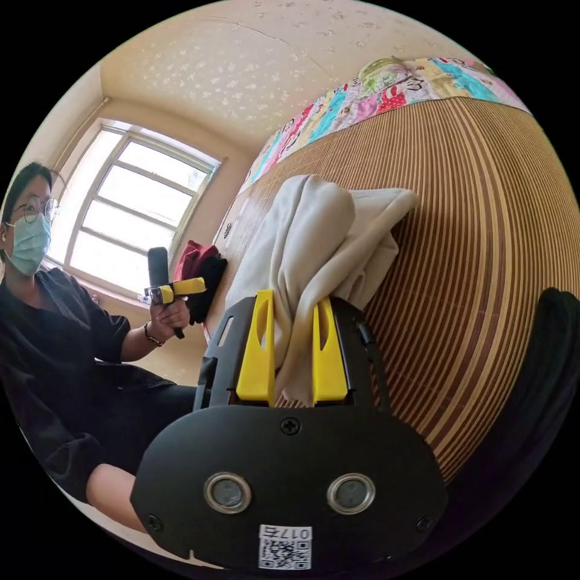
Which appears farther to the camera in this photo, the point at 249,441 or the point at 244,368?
the point at 244,368

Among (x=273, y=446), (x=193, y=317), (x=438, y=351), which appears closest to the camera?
(x=273, y=446)

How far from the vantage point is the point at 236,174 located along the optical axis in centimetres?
159.7

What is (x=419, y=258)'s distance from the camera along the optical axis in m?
0.154

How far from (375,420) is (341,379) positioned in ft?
0.077

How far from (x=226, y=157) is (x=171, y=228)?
104.3 centimetres

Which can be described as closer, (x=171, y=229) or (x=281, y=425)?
(x=281, y=425)

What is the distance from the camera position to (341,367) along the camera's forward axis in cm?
6.9

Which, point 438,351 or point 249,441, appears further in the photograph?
point 438,351

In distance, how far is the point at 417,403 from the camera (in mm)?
111

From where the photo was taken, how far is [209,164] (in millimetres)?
1553

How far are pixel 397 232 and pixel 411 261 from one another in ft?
0.150

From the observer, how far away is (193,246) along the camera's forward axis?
79.6cm

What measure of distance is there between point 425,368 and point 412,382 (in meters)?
0.018

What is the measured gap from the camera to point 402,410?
0.119m

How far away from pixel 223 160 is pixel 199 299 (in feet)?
5.968

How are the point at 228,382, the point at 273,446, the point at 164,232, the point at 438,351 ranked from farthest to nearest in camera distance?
the point at 164,232
the point at 438,351
the point at 228,382
the point at 273,446

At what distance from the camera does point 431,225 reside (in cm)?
14.8

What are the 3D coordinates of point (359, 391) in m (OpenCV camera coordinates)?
(0.028, 0.039, 0.060)

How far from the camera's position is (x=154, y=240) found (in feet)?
5.075

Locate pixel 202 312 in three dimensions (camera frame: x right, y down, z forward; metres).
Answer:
(-0.412, 0.072, 0.717)

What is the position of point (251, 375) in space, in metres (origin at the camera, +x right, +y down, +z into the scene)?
(-0.017, 0.034, 0.066)
